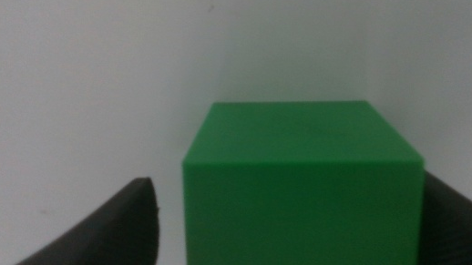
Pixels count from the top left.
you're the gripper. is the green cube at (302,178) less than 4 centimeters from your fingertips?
Yes

